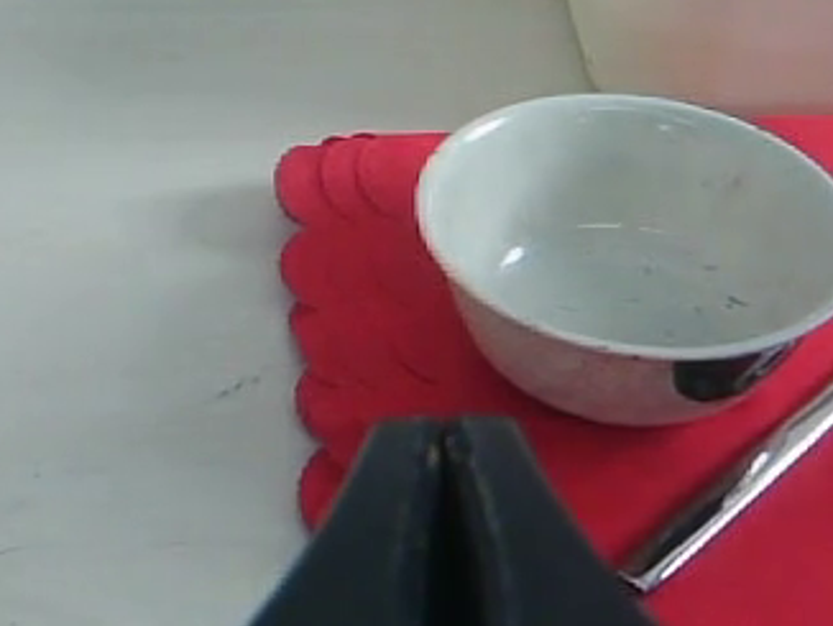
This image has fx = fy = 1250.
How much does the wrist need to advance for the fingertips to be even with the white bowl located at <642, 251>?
Roughly 269 millimeters
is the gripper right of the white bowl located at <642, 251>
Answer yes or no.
No
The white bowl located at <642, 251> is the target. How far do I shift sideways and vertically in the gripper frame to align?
Right: 67 millimeters, then down: 93 millimeters
